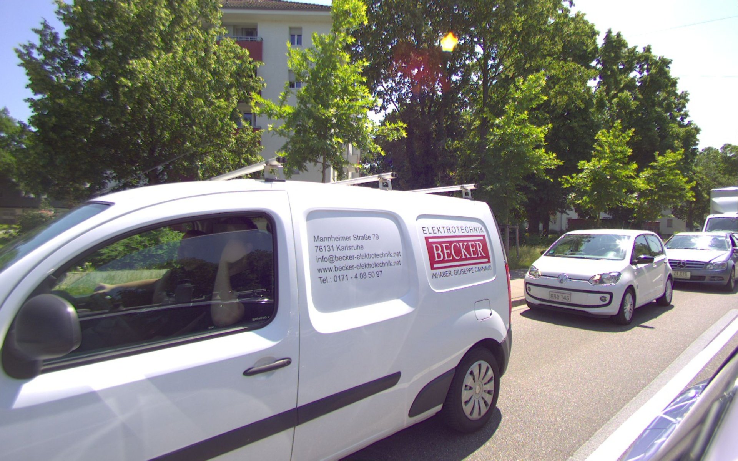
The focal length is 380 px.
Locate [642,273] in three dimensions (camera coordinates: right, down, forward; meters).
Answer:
(4.63, 0.76, 6.33)

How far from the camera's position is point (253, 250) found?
6.47ft

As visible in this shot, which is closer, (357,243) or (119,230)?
(119,230)

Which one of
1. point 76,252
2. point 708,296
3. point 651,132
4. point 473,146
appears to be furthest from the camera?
point 651,132

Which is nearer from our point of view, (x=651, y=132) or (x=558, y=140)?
(x=558, y=140)

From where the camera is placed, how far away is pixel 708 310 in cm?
694

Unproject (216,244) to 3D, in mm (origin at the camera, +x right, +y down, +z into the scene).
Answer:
(-693, 81, 1789)

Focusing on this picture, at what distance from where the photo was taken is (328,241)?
2.09 metres

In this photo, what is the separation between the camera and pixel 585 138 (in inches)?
926

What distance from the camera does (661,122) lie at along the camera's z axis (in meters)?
31.4

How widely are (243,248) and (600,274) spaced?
606 cm

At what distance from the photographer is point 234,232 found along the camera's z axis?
2054 millimetres

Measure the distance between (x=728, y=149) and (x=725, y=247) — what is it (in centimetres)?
5582

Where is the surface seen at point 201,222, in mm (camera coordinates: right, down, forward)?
(-751, -15, 1759)

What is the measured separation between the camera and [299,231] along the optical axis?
1.95 metres

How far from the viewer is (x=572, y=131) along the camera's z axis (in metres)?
23.5

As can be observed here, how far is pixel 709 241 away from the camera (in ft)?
39.2

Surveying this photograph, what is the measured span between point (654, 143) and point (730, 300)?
97.4 feet

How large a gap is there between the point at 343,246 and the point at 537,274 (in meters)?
5.64

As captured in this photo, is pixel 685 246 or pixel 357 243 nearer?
pixel 357 243

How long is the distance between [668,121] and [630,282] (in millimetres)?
34770

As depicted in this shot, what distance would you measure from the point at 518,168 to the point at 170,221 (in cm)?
1236

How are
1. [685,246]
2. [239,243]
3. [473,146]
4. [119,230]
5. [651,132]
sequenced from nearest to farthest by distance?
[119,230]
[239,243]
[685,246]
[473,146]
[651,132]
